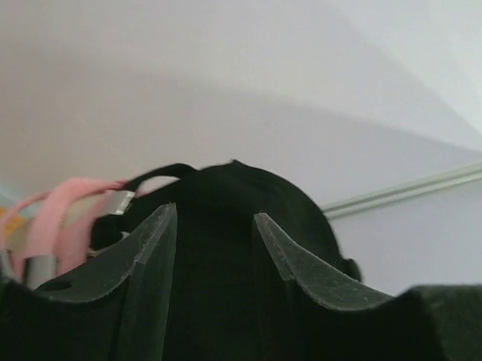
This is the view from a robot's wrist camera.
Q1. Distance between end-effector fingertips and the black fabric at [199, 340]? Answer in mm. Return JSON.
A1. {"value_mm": 89}

